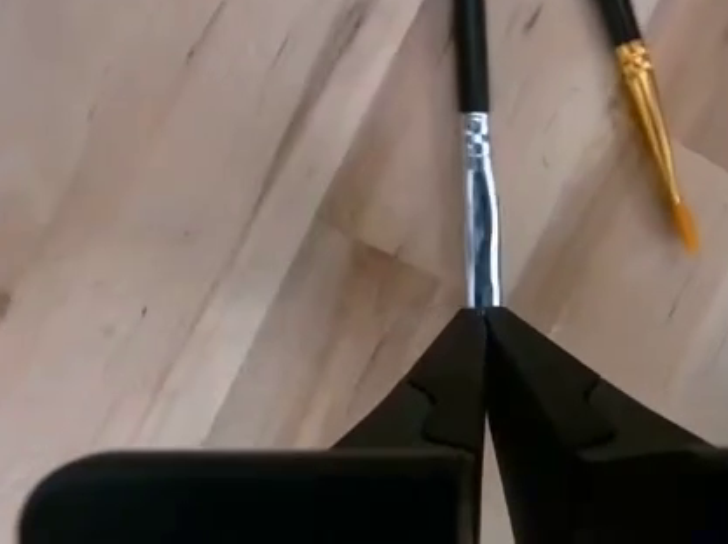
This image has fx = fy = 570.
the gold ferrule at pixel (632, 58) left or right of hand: right
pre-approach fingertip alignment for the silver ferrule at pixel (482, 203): left by 0 centimetres, up by 2 centimetres
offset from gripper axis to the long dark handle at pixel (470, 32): left by 0 centimetres, up by 5 centimetres
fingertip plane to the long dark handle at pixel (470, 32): 2 centimetres
